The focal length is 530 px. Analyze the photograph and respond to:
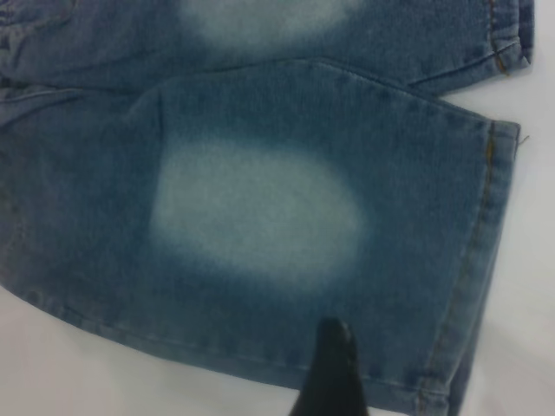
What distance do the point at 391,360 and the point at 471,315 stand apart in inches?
2.13

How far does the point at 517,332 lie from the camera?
306 mm

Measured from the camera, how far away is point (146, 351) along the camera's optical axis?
1.300ft

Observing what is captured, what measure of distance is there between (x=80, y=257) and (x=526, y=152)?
0.34m

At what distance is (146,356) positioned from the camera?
0.40m

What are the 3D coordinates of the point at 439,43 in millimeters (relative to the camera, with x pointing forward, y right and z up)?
(347, 108, 110)

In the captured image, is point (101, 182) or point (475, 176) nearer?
point (475, 176)

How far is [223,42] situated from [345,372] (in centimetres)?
36.2

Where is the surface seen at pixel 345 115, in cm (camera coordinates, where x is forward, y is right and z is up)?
(35.8, 4.9, 6.6)

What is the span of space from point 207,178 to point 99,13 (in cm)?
20.9

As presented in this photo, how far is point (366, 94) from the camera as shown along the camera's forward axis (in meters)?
0.35

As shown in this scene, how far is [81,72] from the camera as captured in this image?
474mm

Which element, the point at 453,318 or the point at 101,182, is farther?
the point at 101,182

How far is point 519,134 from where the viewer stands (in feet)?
1.06

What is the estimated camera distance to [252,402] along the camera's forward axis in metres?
0.36

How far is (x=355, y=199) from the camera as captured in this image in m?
0.35

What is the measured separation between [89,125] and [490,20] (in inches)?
12.64

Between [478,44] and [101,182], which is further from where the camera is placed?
[101,182]

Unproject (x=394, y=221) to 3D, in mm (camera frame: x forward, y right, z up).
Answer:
(337, 77, -6)

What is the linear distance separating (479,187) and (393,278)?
0.248 feet

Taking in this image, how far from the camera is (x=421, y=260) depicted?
1.074ft
